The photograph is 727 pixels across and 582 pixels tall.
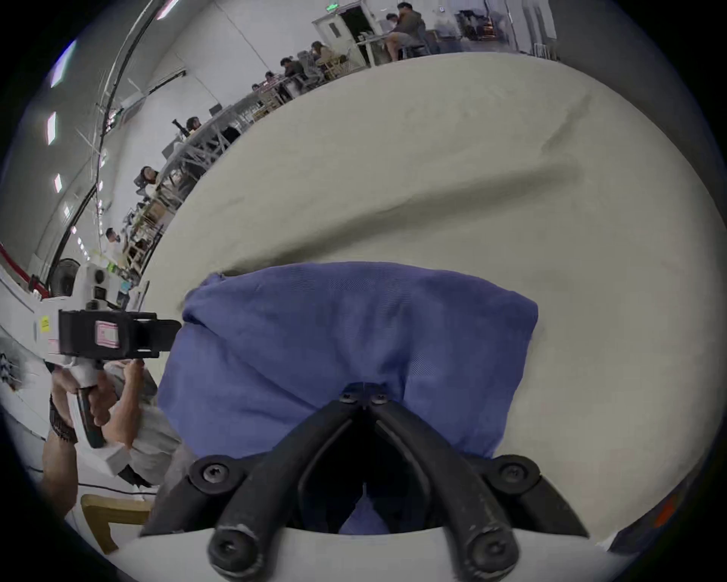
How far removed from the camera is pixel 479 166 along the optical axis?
0.158 m

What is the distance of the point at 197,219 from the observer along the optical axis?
452 mm

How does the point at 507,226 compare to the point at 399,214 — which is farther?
the point at 399,214

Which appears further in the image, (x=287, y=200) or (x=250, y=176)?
(x=250, y=176)

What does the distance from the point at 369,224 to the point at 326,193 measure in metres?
0.087

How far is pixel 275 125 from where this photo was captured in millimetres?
634

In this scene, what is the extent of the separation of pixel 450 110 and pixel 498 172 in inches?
7.28

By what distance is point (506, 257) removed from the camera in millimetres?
118

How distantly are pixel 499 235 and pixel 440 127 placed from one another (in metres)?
0.191

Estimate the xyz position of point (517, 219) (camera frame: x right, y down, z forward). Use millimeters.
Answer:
(112, -52, 125)

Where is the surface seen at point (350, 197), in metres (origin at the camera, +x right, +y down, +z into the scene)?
(-0.013, -0.094, 0.203)

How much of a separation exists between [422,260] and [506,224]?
0.228 ft

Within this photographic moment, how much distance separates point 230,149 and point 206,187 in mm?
515

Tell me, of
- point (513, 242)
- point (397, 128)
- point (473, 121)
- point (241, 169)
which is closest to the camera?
point (513, 242)

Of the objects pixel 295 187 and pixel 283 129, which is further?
pixel 283 129

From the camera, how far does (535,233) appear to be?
0.116 m

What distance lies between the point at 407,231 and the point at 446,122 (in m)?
0.200

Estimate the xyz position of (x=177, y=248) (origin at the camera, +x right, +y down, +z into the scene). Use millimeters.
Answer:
(-513, -118, 438)

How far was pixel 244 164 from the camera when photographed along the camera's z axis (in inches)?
19.19

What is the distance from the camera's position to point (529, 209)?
0.123 metres

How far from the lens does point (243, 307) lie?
0.502 feet

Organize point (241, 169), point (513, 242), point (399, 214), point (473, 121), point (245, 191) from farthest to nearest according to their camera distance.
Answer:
point (241, 169) > point (245, 191) > point (473, 121) > point (399, 214) > point (513, 242)

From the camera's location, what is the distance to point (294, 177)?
0.922 feet
